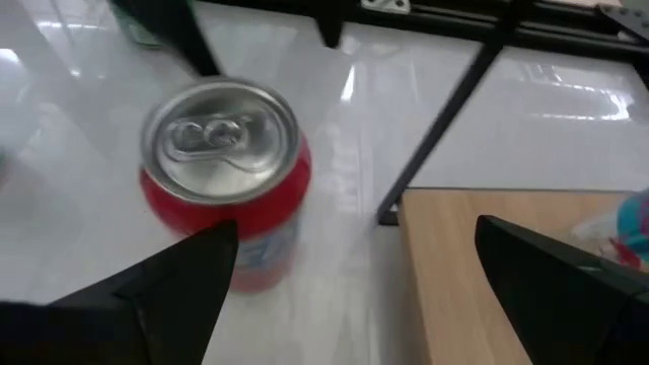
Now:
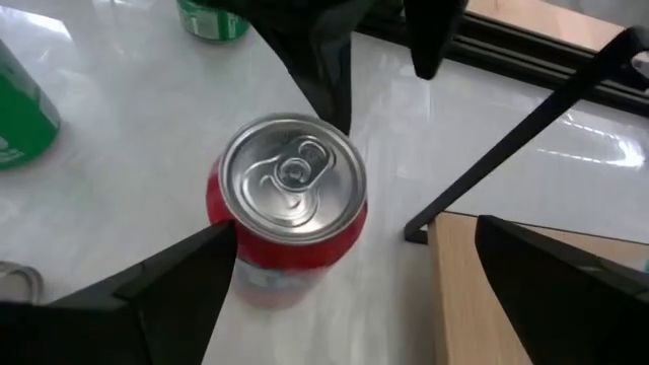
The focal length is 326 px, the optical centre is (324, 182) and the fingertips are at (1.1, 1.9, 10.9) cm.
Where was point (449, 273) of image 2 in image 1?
[421, 253]
